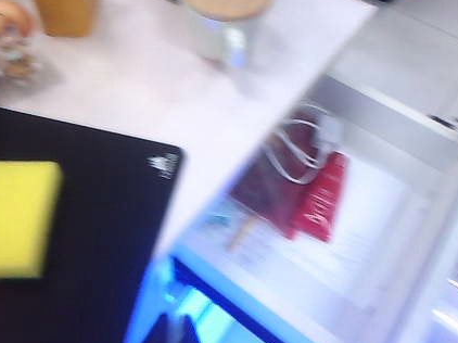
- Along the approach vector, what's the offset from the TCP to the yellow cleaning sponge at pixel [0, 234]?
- 9.5 in
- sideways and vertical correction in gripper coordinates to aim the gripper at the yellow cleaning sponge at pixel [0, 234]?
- Left 6.8 in / down 7.6 in
